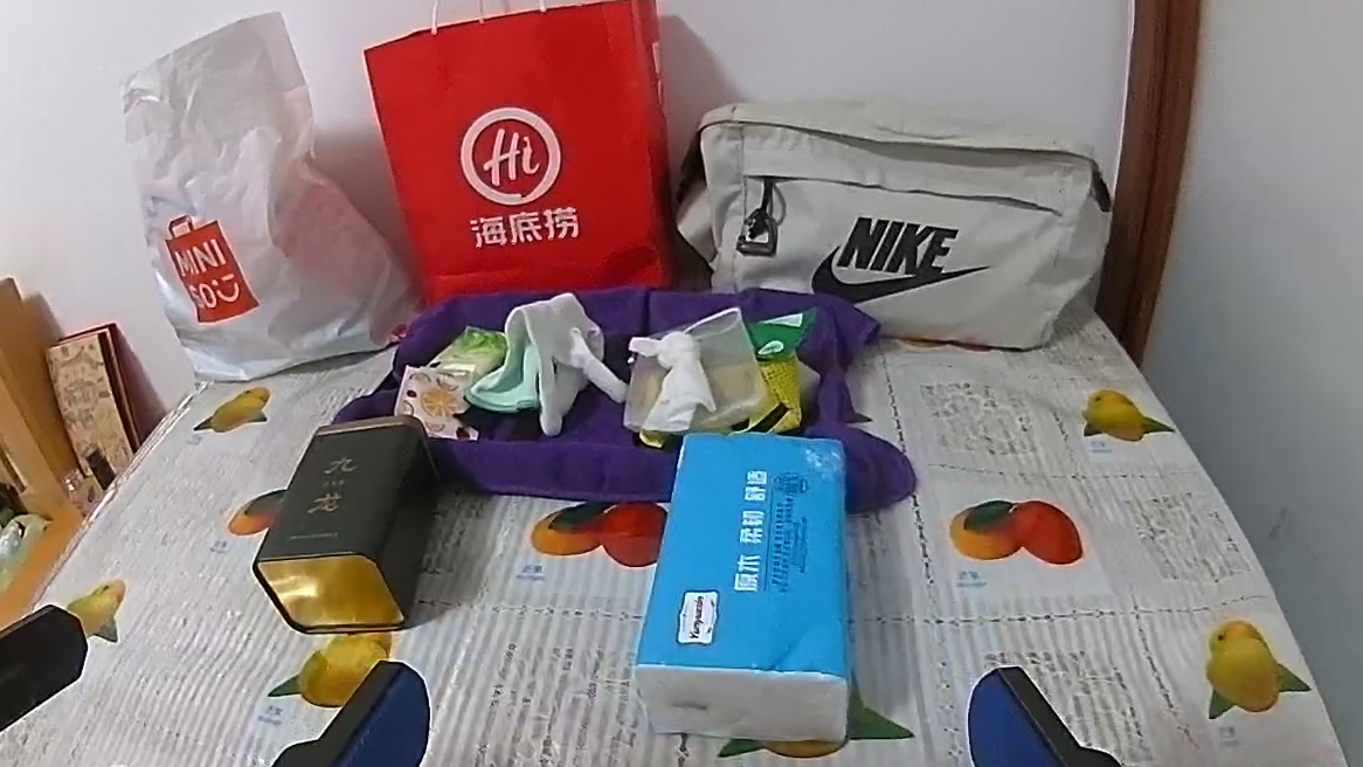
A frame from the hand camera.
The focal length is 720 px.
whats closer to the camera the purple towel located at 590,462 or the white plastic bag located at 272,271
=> The purple towel.
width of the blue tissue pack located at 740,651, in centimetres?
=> 8.5 cm.
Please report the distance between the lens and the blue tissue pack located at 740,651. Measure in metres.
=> 0.285 m.
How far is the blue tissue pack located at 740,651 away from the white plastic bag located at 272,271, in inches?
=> 19.5 in.
